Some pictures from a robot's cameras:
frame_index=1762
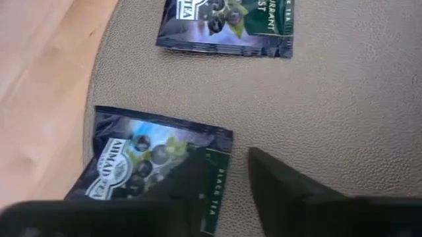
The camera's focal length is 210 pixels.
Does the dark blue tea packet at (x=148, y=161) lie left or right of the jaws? Left.
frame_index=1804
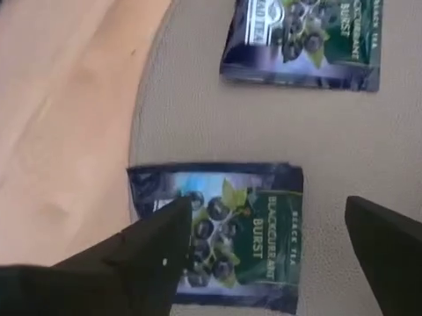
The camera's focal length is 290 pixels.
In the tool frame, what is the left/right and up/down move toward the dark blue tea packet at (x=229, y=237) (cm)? 1.7 centimeters left, then 1.9 centimeters down.
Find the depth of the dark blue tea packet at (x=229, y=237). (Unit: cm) 12.3 centimeters.
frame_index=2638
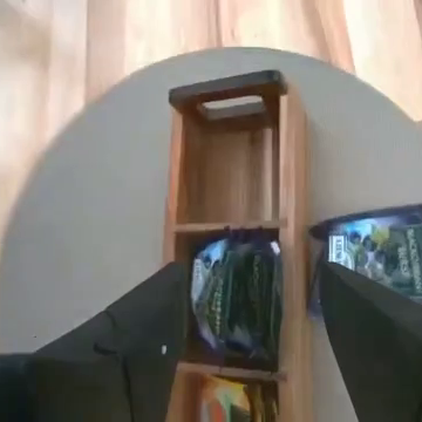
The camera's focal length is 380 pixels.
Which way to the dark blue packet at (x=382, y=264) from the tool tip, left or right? Right.
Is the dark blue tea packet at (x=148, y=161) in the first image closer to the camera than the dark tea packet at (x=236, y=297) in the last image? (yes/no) Yes.
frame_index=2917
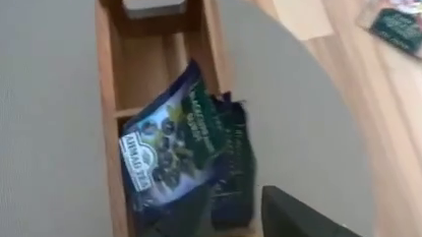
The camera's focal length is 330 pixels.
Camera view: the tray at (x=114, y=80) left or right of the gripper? Left.
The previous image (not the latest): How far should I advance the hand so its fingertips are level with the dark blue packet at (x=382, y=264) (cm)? 10.0 centimeters.
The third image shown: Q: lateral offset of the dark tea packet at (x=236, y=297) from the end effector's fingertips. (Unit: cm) 0.3 centimeters left.
